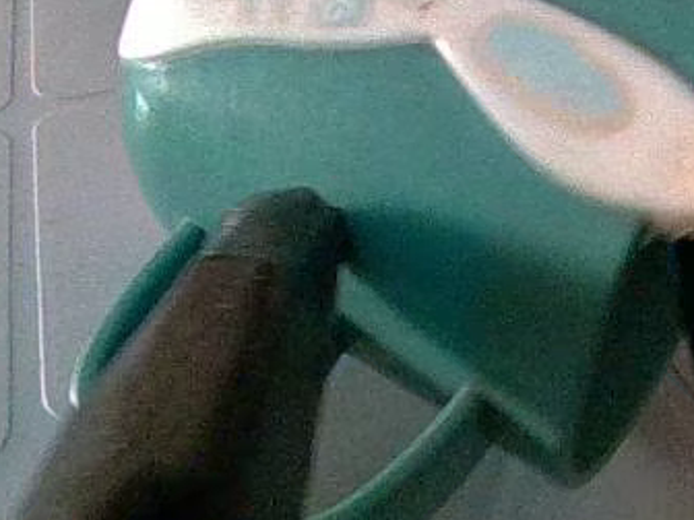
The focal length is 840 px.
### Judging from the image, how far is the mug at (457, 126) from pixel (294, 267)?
2.7 cm

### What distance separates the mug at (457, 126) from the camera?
9.8 cm

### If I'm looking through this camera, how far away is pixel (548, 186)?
8.9 cm

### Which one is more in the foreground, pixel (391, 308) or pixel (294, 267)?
pixel (294, 267)

